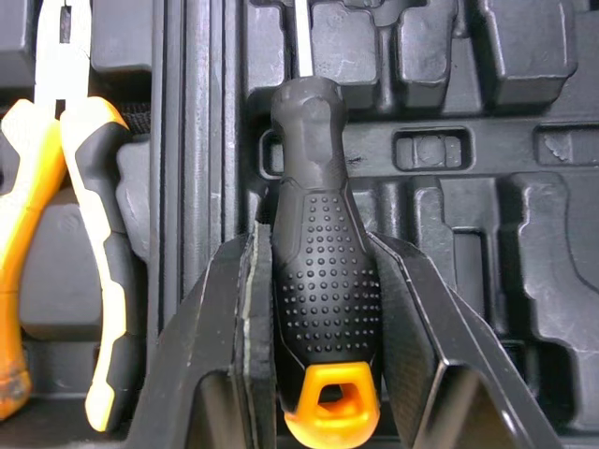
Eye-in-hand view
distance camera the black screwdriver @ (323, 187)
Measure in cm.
8.2 cm
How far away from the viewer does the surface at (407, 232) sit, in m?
0.115 m
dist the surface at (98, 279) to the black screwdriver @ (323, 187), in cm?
7.3 cm
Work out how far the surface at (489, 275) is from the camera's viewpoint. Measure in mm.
114 mm
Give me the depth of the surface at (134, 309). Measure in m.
0.103 m
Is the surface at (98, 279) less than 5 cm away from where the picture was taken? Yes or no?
No
